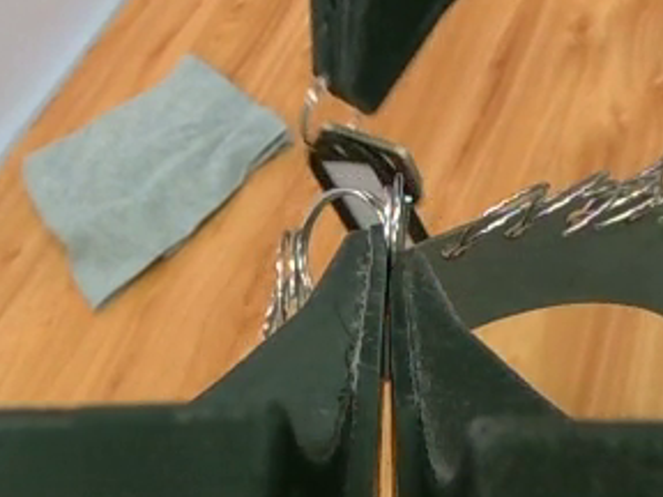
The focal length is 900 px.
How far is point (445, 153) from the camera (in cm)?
68.4
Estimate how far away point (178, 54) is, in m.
0.874
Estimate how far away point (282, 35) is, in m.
0.844
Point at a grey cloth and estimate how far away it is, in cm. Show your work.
Position in the image: (125, 187)
Endpoints: (58, 236), (242, 93)
Apparent size = sqrt((242 - 58)^2 + (236 - 93)^2) = 233 px
Actual size ≈ 19.0 cm
Distance from the camera = focal length * actual size / apparent size = 900 * 19.0 / 233 = 73.4 cm
